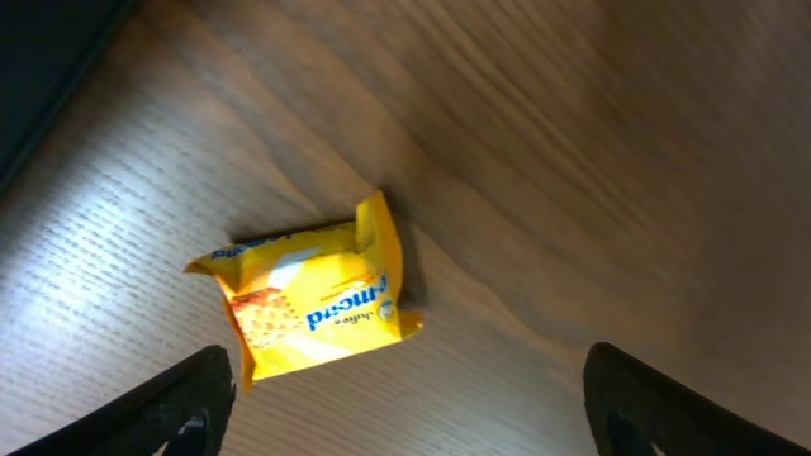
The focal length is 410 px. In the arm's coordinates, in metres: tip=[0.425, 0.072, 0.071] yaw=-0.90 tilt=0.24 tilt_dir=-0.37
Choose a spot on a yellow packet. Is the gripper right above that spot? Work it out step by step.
Yellow packet: at (311, 283)
Going straight down, the gripper lands at: (370, 278)
Error right in the image ≈ -0.020 m
Error up in the image ≈ -0.001 m
Image right, in the arm's axes = (cos(yaw), sin(yaw)) = (cos(-0.90), sin(-0.90)) = (0.622, -0.783)
Image up, in the arm's axes = (-sin(yaw), cos(yaw)) = (0.783, 0.622)
Move = error right × image right + error up × image up = -0.020 × (0.622, -0.783) + (-0.001) × (0.783, 0.622) = (-0.013, 0.015) m
Target = tip + move = (0.425, 0.072) + (-0.013, 0.015) = (0.412, 0.087) m
Length of the move = √((-0.013)² + 0.015²) = 0.01985 m
Lined up (within 0.02 m)? 0.01985 < 0.02, so yes
